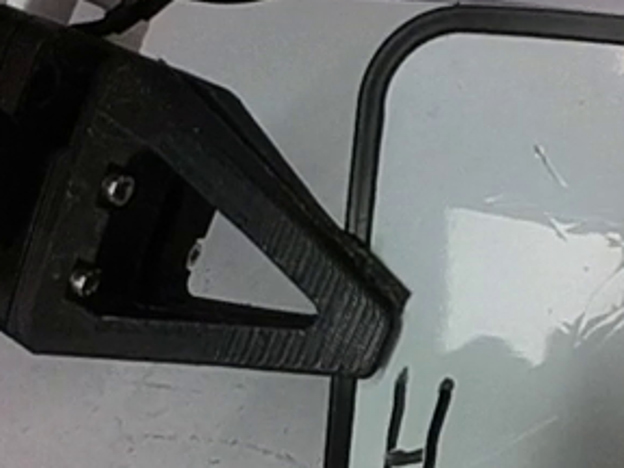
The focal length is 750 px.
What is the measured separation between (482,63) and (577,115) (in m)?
0.021

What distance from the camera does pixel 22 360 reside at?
39.2cm

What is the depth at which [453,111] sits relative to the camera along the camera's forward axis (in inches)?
5.55

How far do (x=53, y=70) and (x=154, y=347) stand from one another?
6.0cm

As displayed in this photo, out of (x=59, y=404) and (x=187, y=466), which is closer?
(x=187, y=466)

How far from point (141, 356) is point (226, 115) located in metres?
0.053

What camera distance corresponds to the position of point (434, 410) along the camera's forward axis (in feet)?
0.495

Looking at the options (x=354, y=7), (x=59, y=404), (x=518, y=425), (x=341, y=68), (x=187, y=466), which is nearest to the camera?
(x=518, y=425)

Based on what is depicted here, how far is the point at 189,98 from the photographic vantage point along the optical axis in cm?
14.3

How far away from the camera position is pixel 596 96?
12.8cm

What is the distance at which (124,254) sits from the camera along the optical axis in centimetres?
15.9

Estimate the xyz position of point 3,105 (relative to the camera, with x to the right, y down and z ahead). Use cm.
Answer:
(-5.9, -2.5, 13.3)

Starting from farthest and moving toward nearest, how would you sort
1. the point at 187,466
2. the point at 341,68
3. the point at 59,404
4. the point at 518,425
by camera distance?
the point at 341,68
the point at 59,404
the point at 187,466
the point at 518,425

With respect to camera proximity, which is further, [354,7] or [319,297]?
[354,7]

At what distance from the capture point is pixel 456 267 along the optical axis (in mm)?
146

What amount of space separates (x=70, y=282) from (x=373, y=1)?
1.751 ft

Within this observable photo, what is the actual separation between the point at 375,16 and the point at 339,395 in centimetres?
49.5

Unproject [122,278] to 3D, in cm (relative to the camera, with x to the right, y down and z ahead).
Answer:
(-4.2, 0.9, 16.1)

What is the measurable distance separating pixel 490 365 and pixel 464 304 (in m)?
0.013

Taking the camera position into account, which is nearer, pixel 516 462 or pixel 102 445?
pixel 516 462

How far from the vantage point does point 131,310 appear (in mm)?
158

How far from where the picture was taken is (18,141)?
0.464ft

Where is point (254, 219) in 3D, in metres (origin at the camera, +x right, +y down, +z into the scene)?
(-0.011, -0.003, 0.146)
